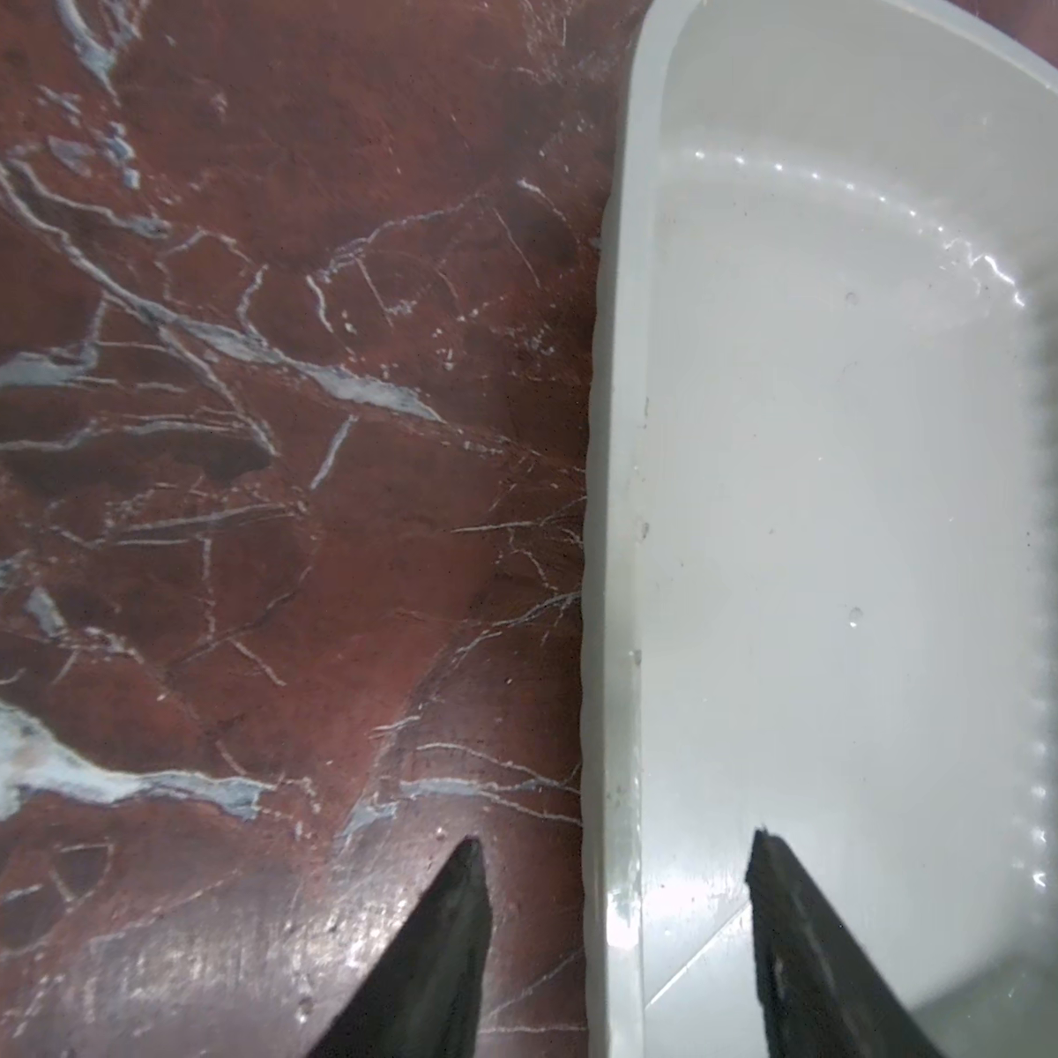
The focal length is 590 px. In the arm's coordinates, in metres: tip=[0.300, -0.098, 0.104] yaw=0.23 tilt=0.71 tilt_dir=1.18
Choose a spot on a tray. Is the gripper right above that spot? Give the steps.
Tray: at (613, 460)
Going straight down, the gripper lands at: (484, 737)
Offset right in the image ~ 0.011 m
Offset up in the image ~ 0.066 m
Image right, in the arm's axes = (cos(yaw), sin(yaw)) = (cos(0.23), sin(0.23)) = (0.974, 0.228)
Image up, in the arm's axes = (-sin(yaw), cos(yaw)) = (-0.228, 0.974)
Move = offset right * image right + offset up * image up = 0.011 * (0.974, 0.228) + 0.066 * (-0.228, 0.974) = (-0.004, 0.067) m
Goal = tip + move = (0.300, -0.098) + (-0.004, 0.067) = (0.296, -0.031) m
Distance to move = sqrt((-0.004)**2 + 0.067**2) = 0.067 m
Lined up (within 0.02 m)? 0.067 >= 0.02, so no
